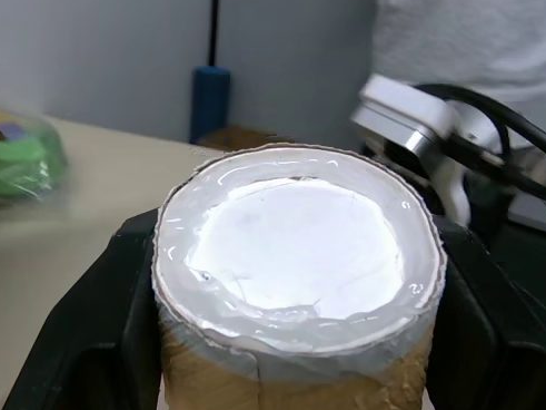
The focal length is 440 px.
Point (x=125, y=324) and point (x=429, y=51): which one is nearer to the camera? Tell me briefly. Point (x=125, y=324) is closer to the camera.
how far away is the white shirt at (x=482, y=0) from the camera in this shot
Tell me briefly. Its depth is about 0.907 m.
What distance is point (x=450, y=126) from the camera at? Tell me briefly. Close to 0.175 m.
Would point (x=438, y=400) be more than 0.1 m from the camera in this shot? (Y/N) N.
